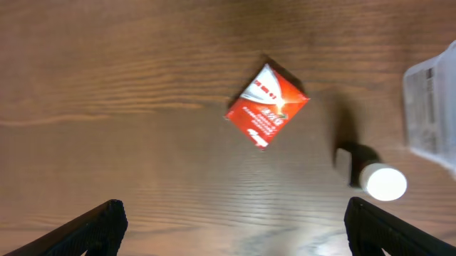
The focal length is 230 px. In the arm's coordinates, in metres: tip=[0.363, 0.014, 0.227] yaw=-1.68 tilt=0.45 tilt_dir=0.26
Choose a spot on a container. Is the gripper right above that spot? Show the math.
Container: pixel (429, 77)
Going straight down, the gripper lands at: (257, 146)
Error right in the picture ≈ 0.175 m
Error up in the picture ≈ 0.084 m
Picture right, in the arm's axes = (cos(yaw), sin(yaw)) = (cos(-1.68), sin(-1.68)) = (-0.109, -0.994)
Picture up, in the arm's axes = (-sin(yaw), cos(yaw)) = (0.994, -0.109)
Move = error right · picture right + error up · picture up = 0.175 · (-0.109, -0.994) + 0.084 · (0.994, -0.109) = (0.064, -0.183) m
Goal = tip + move = (0.363, 0.014) + (0.064, -0.183) = (0.427, -0.169) m
Length of the move = √(0.064² + (-0.183)²) = 0.194 m
Lined up (within 0.02 m)? 0.194 ≥ 0.02, so no
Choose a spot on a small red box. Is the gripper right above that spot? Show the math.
Small red box: pixel (271, 100)
Going straight down, the gripper lands at: (257, 146)
Error right in the picture ≈ 0.017 m
Error up in the picture ≈ 0.062 m
Picture right, in the arm's axes = (cos(yaw), sin(yaw)) = (cos(-1.68), sin(-1.68)) = (-0.109, -0.994)
Picture up, in the arm's axes = (-sin(yaw), cos(yaw)) = (0.994, -0.109)
Move = error right · picture right + error up · picture up = 0.017 · (-0.109, -0.994) + 0.062 · (0.994, -0.109) = (0.060, -0.024) m
Goal = tip + move = (0.363, 0.014) + (0.060, -0.024) = (0.423, -0.010) m
Length of the move = √(0.060² + (-0.024)²) = 0.065 m
Lined up (within 0.02 m)? 0.065 ≥ 0.02, so no
